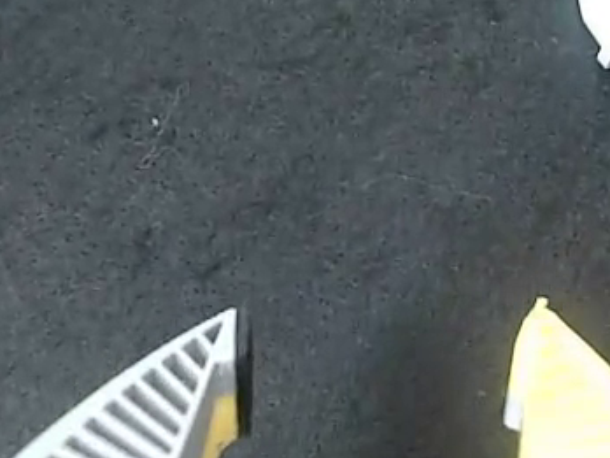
Estimate how far from the lens the spot at (132, 330) is. Answer in cm. Spell it out.
=> eighteen centimetres
What's the distance from my viewpoint to the spot at (418, 109) in cm? Spell it out.
=> eighteen centimetres
How far back from the lens is the spot at (253, 286) in cm? Spell it out.
=> eighteen centimetres
Depth to the spot at (106, 379), please. Answer in cm. Spell it out.
=> seventeen centimetres
Give an estimate of the distance between the spot at (565, 78) and the spot at (418, 109). Answer in cm. Spell it out.
=> three centimetres
Work out how far the spot at (565, 78) is from the camera's viewpoint. Answer in cm. Spell it out.
=> nineteen centimetres
